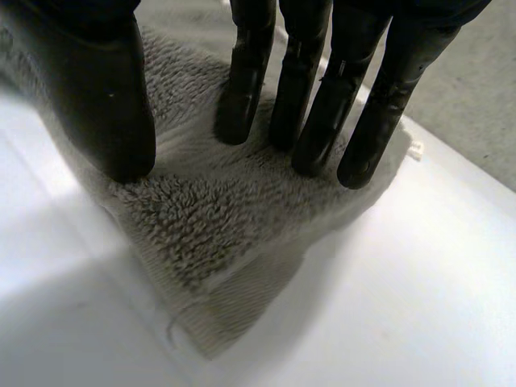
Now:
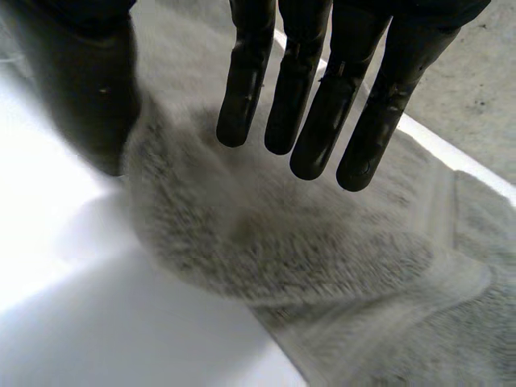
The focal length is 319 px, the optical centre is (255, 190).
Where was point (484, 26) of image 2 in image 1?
out of view
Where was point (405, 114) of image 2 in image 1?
hidden
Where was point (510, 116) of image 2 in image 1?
[436, 67]
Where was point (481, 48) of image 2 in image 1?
out of view
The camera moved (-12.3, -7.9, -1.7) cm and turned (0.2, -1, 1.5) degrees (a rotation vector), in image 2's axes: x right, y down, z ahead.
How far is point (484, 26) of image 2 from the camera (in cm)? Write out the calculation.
Match in image 1: out of view, so can't triangulate
Depth ≈ 49.4 cm
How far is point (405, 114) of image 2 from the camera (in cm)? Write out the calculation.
Match in image 1: hidden, so can't triangulate
Depth ≈ 58.6 cm
